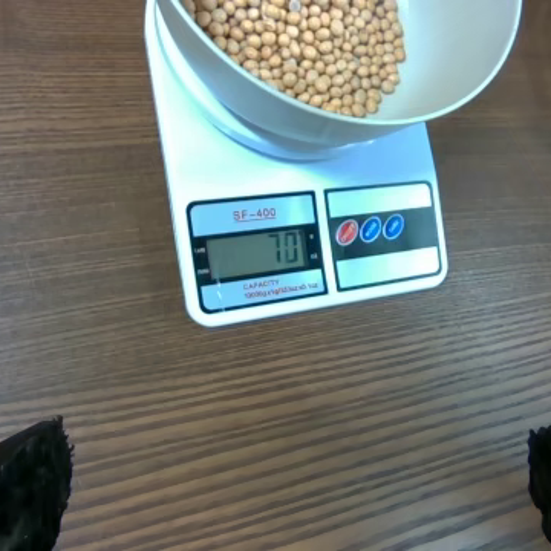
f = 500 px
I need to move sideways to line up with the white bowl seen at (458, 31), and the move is 2.9in to the right.
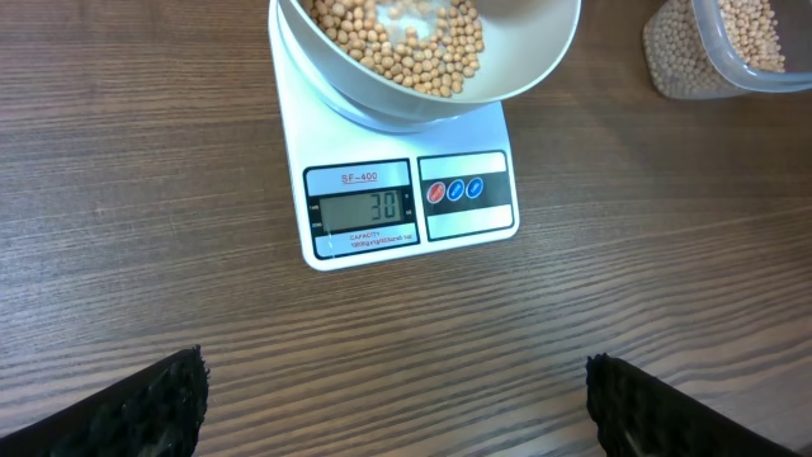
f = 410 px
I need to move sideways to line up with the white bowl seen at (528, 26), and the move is 2.9in to the right.
